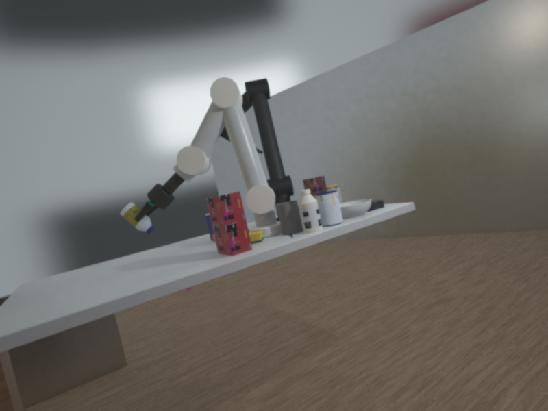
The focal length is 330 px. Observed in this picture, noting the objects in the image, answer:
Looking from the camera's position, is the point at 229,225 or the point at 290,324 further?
the point at 290,324

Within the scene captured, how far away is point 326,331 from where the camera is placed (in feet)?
7.62

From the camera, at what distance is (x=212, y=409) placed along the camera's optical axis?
5.661 feet

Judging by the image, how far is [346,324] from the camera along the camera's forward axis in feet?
7.75

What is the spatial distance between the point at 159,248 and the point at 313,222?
0.74m

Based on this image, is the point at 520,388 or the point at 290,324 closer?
the point at 520,388

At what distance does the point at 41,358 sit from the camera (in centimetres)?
217.5

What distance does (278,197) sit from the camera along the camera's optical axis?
1305 millimetres

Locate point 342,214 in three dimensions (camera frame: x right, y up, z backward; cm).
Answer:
(24.0, -3.0, -116.9)

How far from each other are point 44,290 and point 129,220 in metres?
0.32

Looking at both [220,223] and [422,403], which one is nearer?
[220,223]

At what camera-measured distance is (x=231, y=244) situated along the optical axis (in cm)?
92.9

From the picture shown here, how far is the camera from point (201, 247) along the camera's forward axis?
1214mm

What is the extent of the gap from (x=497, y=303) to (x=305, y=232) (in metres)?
1.89

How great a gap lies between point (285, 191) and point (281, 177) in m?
0.06

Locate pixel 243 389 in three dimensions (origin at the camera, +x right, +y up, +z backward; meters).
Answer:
(-0.168, -1.015, -1.847)

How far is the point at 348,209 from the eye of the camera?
3.764ft

